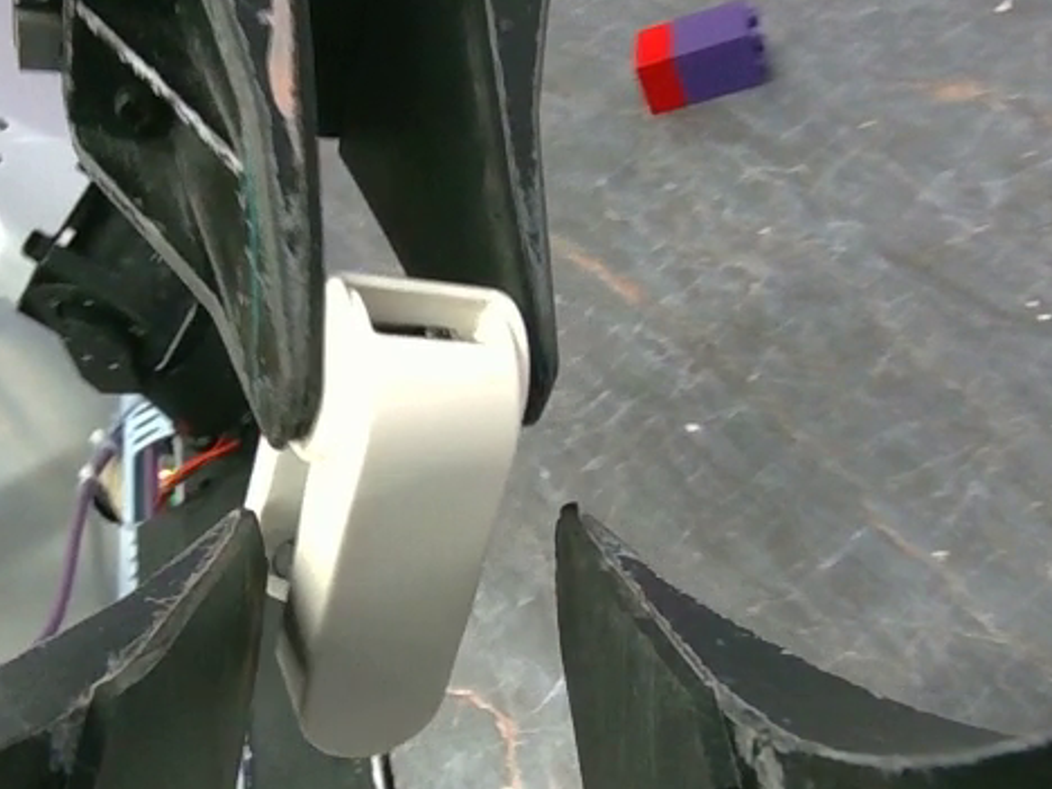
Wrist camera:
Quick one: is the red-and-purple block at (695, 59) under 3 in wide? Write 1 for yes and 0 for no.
1

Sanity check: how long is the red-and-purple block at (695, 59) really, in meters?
0.064

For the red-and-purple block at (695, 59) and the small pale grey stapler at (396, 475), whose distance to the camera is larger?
red-and-purple block

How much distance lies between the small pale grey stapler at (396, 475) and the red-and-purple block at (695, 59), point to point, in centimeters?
43.4

